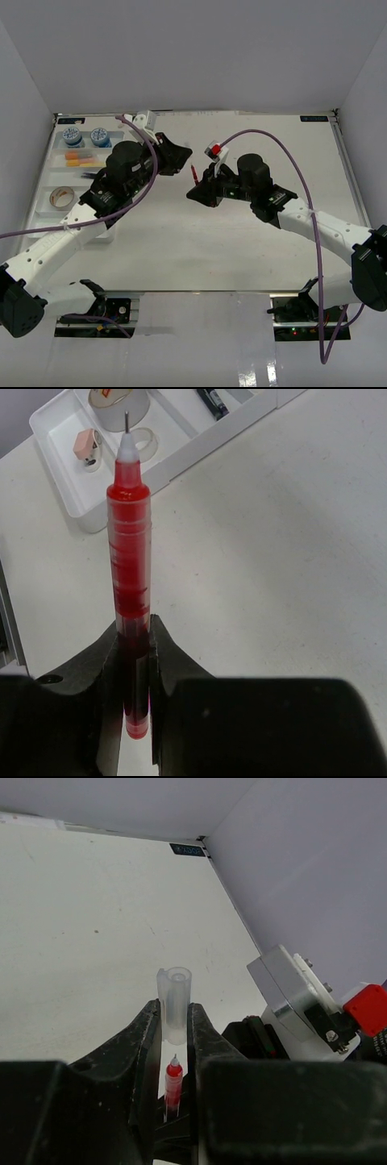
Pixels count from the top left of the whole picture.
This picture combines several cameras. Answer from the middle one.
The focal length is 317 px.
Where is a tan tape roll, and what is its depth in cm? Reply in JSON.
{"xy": [121, 404], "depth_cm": 45.6}
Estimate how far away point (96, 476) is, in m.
0.48
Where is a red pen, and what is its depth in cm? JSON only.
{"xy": [127, 549], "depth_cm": 7.2}
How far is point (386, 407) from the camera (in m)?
0.35
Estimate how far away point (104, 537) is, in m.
0.43
